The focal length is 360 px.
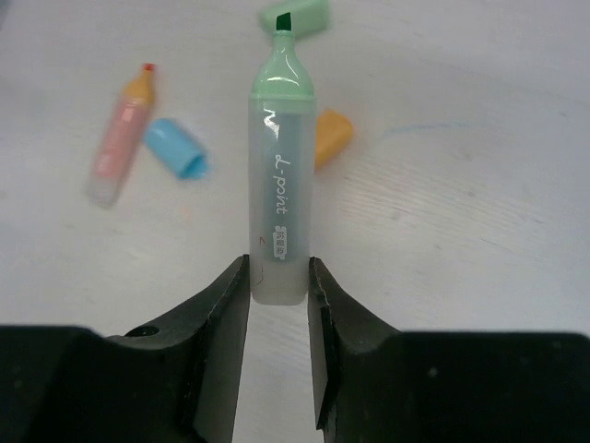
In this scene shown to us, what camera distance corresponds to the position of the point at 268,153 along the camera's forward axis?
123 mm

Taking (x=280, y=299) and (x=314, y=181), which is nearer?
(x=280, y=299)

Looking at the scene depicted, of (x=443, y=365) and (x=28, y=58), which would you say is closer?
(x=443, y=365)

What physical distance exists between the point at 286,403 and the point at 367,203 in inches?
5.45

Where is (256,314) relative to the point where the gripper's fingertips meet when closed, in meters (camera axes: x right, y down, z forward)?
(-0.019, 0.040, 0.087)

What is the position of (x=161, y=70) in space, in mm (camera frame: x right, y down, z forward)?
(-93, -109, 249)

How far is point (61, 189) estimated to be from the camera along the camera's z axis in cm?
26.2

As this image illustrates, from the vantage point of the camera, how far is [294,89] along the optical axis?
0.118 m

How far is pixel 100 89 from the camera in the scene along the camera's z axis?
25.7 centimetres

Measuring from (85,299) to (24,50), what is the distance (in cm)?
19.2

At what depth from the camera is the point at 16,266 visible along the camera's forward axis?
0.880 ft

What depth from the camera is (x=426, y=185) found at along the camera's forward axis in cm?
21.9

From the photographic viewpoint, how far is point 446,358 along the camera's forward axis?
32 millimetres

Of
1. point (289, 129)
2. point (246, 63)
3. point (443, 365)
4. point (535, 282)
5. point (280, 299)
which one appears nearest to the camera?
point (443, 365)

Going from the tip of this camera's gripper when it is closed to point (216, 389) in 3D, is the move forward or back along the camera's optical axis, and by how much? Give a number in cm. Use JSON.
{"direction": "back", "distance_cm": 7.1}

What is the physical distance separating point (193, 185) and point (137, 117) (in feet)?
0.211

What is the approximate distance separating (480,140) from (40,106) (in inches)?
12.09

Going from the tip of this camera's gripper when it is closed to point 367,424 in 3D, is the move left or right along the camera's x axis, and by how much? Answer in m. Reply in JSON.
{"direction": "right", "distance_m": 0.016}

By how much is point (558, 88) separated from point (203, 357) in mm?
243

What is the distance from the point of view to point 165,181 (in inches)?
9.76

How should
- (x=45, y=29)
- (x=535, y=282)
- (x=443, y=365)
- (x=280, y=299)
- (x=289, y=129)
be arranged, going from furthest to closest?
(x=45, y=29) → (x=535, y=282) → (x=280, y=299) → (x=289, y=129) → (x=443, y=365)

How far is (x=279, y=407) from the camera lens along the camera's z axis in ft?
0.764

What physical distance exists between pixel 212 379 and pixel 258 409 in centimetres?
18.4

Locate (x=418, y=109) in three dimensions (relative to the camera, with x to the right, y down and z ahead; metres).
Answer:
(0.075, -0.072, 0.220)

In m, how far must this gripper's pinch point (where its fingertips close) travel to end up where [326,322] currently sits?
0.068

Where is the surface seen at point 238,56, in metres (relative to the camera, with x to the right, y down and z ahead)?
(-0.038, -0.113, 0.239)
